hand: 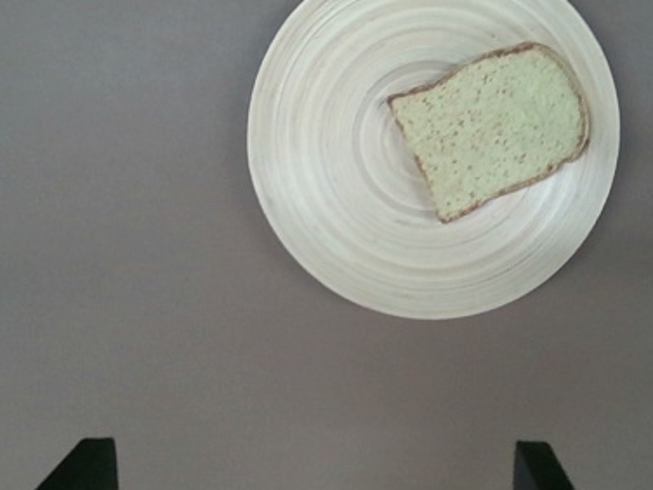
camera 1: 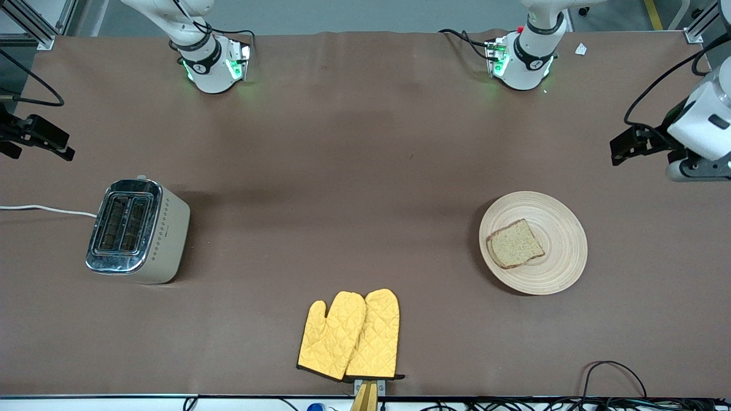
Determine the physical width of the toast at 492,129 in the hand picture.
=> roughly 5.6 in
